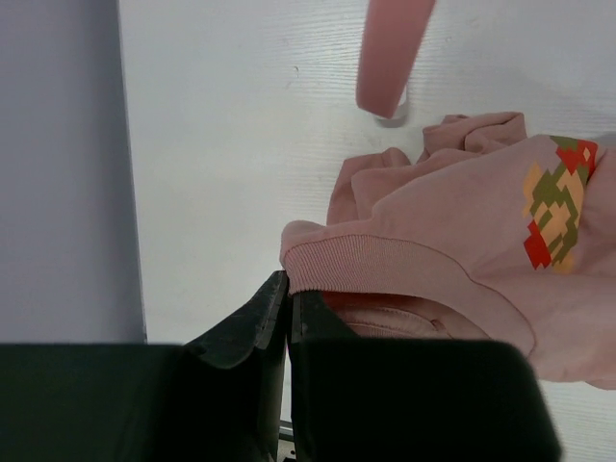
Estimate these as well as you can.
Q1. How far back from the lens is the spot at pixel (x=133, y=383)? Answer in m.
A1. roughly 0.032 m

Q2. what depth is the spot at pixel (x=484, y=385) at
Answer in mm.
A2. roughly 31 mm

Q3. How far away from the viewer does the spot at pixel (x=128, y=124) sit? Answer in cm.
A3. roughly 41.8 cm

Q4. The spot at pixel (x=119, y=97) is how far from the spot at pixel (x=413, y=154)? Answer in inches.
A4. roughly 12.9 in

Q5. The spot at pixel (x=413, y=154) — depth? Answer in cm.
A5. roughly 34.2 cm

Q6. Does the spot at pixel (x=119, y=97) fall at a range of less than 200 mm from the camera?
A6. nope

